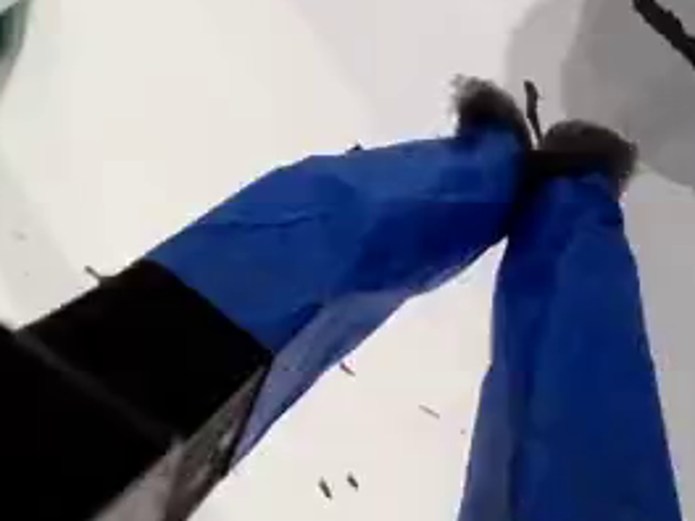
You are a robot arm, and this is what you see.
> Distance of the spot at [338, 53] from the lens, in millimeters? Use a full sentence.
The distance between the lens and the spot at [338, 53] is 192 mm.
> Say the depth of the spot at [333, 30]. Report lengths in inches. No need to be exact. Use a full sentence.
The spot at [333, 30] appears at a camera distance of 8 in.
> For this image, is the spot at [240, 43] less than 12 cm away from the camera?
No.
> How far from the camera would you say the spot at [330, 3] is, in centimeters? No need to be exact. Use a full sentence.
The spot at [330, 3] sits 19 cm from the camera.
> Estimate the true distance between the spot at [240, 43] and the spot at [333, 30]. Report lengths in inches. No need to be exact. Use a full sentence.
A straight line from the spot at [240, 43] to the spot at [333, 30] would be 1 in long.
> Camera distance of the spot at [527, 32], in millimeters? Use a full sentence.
From the viewpoint of this photo, the spot at [527, 32] is 161 mm away.
